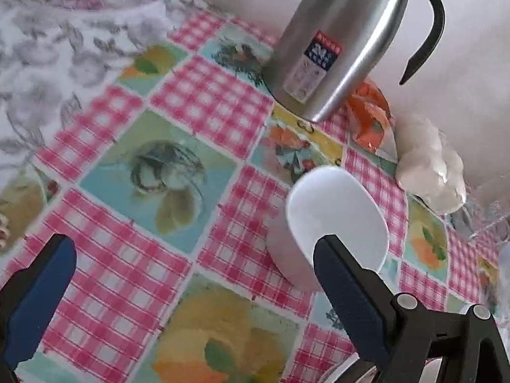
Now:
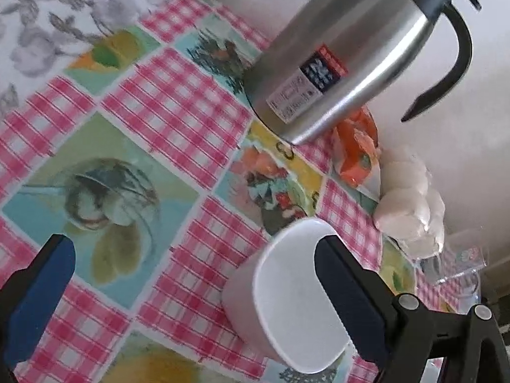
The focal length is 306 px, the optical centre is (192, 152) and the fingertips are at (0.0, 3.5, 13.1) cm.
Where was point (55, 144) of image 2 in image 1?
[117, 133]
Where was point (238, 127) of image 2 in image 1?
[262, 110]
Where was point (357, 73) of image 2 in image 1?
[352, 49]
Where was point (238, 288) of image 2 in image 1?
[278, 237]
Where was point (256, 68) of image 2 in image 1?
[271, 63]
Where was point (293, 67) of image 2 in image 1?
[299, 55]
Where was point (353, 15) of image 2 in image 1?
[339, 2]
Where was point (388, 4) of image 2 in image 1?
out of view
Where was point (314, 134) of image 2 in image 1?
[329, 111]
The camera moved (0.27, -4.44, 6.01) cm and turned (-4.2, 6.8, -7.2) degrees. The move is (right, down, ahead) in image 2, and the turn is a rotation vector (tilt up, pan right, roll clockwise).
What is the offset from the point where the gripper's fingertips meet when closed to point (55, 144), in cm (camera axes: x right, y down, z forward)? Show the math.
In image 1: (117, 133)
Lens distortion: small
Corrected for the turn = (117, 133) rotated by (4.2, -6.8, 7.2) degrees = (81, 97)
Parallax in y = 97 - 144 = -47 px
Pixels from centre = 97 - 152 = -55 px
Depth = (focal length * move down - pixels from centre * move ahead) / parallax = (306 * (-4.44) - (-55) * 6.01) / (-47) = (-1358.64 - (-330.55)) / (-47) = -1028.09 / (-47) = 21.9 cm
Right of the camera ~ -10.5 cm
Down from the camera ~ -0.7 cm
Offset = (right, down, depth) - fingertips = (-10.5, -0.7, 21.9) - (0.0, 3.5, 13.1) = (-10.5, -4.2, 8.8) cm
Between the fingers? no
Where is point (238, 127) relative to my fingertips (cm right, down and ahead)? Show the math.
In image 1: (262, 110)
Lens distortion: small
Corrected for the turn = (262, 110) rotated by (4.2, -6.8, 7.2) degrees = (231, 95)
Parallax in y = 95 - 127 = -32 px
Pixels from centre = 95 - 152 = -57 px
Depth = (focal length * move down - pixels from centre * move ahead) / parallax = (306 * (-4.44) - (-57) * 6.01) / (-32) = (-1358.64 - (-342.57)) / (-32) = -1016.07 / (-32) = 31.8 cm
Right of the camera = (x - centre x) * depth / focal length = (238 - 192) * 31.8 / 306 = 4.8 cm
Down from the camera = (y - centre y) * depth / focal length = (127 - 152) * 31.8 / 306 = -2.6 cm
Offset = (right, down, depth) - fingertips = (4.8, -2.6, 31.8) - (0.0, 3.5, 13.1) = (4.8, -6.1, 18.7) cm
Between the fingers? no
